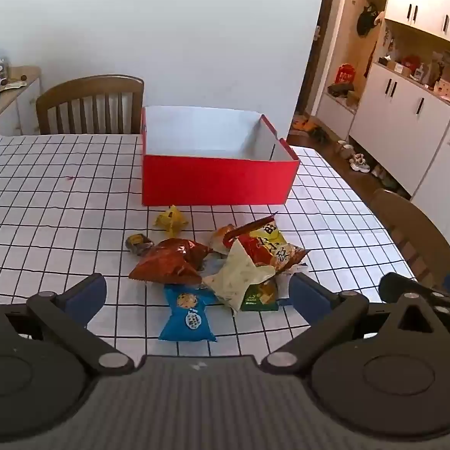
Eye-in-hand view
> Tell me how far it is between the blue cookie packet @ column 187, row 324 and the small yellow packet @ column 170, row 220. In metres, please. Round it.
0.17 m
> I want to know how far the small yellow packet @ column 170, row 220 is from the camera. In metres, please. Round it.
0.44 m
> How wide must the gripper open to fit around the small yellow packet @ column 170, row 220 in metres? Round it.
0.04 m
